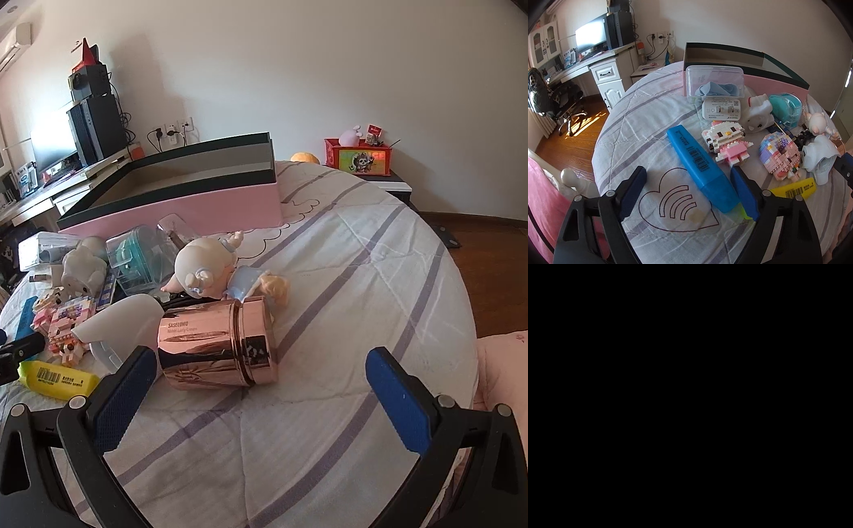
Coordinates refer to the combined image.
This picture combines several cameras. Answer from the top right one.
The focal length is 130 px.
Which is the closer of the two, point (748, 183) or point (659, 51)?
point (748, 183)

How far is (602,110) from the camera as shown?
1.337m

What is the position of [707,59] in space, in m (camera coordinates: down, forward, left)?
(-0.226, 0.345, -0.055)

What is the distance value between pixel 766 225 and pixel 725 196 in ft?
0.151

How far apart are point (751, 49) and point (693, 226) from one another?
1.572 meters

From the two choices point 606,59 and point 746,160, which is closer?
point 746,160

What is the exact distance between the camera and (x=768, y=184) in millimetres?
102

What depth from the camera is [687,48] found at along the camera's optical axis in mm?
326

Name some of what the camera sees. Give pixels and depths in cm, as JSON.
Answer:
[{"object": "pink box", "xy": [775, 82], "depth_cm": 17.7}, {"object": "blue highlighter", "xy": [700, 165], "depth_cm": 10.3}]

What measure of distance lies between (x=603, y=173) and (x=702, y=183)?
4.21 inches

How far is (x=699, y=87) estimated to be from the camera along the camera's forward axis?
0.113m

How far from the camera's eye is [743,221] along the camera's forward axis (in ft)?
0.263

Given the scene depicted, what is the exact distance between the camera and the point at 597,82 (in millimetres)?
830

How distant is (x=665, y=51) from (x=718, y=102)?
1.346 m

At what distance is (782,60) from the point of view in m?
1.086

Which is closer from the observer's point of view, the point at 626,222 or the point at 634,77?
the point at 626,222

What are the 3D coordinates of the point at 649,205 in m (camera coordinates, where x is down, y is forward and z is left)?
(0.063, 0.091, 0.035)

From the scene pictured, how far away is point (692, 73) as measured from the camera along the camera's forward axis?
0.351ft
